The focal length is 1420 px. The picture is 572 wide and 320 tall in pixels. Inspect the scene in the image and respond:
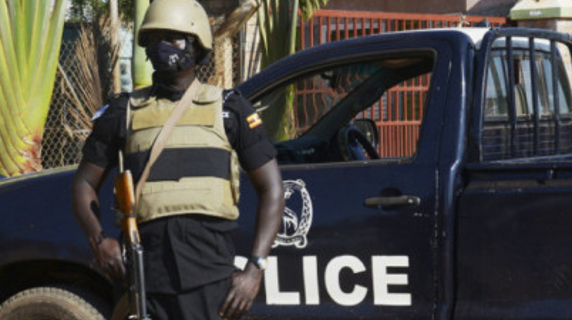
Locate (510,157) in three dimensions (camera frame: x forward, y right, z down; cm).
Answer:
(628, 99, -1)

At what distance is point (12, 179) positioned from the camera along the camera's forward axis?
653 centimetres

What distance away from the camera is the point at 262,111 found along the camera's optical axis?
20.9 feet

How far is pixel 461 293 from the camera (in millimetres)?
5612

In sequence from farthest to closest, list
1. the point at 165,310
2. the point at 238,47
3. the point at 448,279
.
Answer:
the point at 238,47 > the point at 448,279 > the point at 165,310

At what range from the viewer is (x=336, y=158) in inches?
254

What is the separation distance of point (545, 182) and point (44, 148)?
1350 centimetres

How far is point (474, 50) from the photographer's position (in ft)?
19.7

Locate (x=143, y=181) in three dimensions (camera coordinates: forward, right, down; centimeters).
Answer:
(469, -47, 7)

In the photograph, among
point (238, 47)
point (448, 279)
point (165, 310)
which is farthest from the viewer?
point (238, 47)

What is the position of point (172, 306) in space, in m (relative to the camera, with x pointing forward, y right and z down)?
(4.64, -0.37, 0.48)

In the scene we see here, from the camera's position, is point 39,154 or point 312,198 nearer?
point 312,198

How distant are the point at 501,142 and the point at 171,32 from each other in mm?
2020

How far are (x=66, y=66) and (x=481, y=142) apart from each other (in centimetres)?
1253

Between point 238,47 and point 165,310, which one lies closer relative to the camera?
point 165,310

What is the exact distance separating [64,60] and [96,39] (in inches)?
164

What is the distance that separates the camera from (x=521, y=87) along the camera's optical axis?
643cm

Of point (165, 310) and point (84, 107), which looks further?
point (84, 107)

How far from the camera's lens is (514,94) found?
6348 millimetres

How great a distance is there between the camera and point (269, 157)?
4823 millimetres

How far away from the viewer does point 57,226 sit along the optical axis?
6.26 meters

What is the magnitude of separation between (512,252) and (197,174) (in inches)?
58.1

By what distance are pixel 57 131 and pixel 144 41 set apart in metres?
13.4
